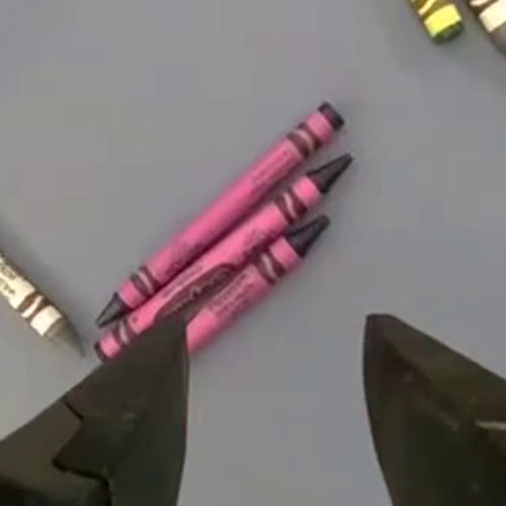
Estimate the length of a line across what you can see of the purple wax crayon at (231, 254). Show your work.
Actual span ≈ 8.7 cm
Endpoints: (109, 352), (350, 160)
Span in the image = √((350 - 109)² + (352 - 160)²) = 308 px
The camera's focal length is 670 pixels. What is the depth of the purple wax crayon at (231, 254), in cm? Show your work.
Depth = focal length × actual span / span in the image = 670 × 8.7 / 308 = 18.9 cm
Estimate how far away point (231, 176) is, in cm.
19.2
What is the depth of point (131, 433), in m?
0.067
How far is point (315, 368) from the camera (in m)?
0.187
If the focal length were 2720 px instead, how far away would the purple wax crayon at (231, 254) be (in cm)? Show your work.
Depth = focal length × actual span / span in the image = 2720 × 8.7 / 308 = 76.8 cm
